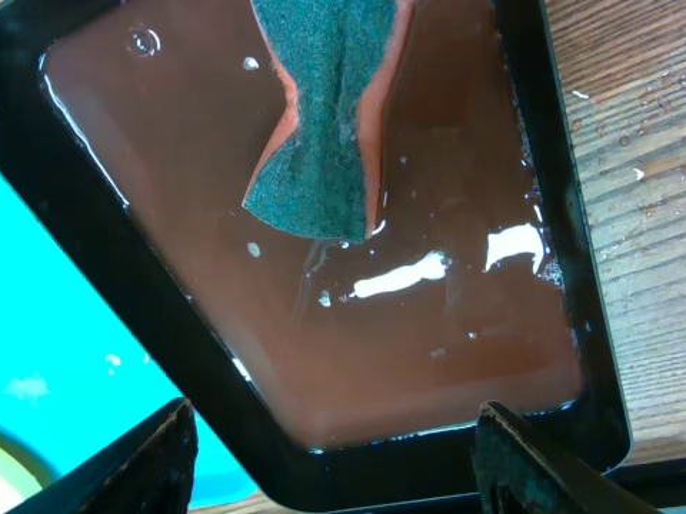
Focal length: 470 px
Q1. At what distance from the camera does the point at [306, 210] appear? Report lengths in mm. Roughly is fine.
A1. 171

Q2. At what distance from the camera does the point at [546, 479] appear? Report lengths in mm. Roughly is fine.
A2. 66

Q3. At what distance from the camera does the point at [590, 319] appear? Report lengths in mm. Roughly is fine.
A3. 216

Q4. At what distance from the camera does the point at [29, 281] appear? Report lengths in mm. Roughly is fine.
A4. 248

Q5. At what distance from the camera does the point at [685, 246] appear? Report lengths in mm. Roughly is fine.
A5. 198

